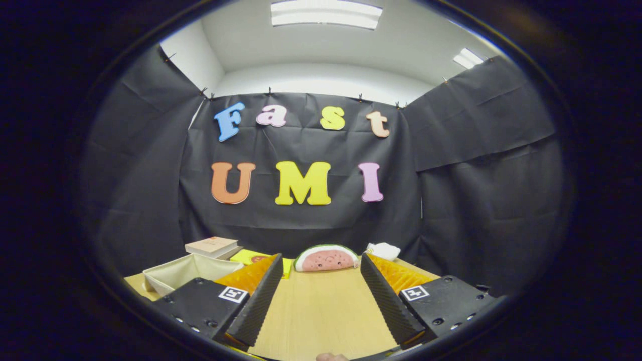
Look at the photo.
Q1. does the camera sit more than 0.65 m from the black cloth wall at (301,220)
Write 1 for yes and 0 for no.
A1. 1

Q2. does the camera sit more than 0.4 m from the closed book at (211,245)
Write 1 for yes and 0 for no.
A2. 1

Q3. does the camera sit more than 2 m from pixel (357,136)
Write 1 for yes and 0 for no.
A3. 0

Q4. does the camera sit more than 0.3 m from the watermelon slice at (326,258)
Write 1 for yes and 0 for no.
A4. 1

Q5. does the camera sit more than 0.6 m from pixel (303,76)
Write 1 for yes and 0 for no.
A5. 1

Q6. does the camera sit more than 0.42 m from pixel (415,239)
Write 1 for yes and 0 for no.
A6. 1

